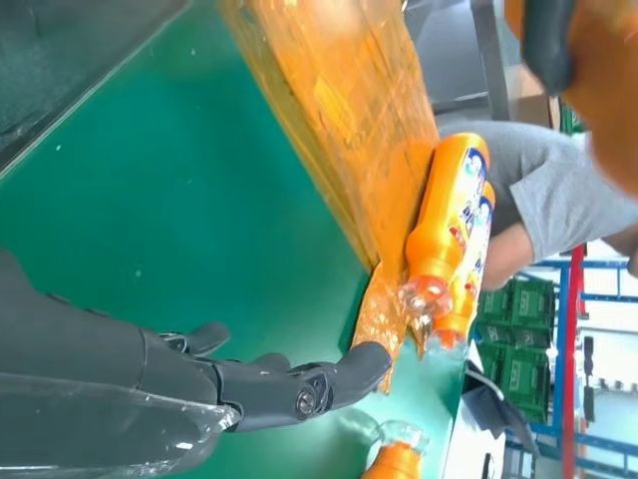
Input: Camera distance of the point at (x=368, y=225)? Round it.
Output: Looks like 50 centimeters.
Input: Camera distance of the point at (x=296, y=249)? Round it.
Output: Looks like 39 centimeters.
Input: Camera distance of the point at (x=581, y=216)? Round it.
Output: Looks like 81 centimeters.
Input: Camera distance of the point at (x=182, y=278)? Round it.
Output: Looks like 28 centimeters.
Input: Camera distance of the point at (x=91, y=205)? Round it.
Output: Looks like 23 centimeters.
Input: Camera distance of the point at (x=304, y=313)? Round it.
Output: Looks like 40 centimeters.
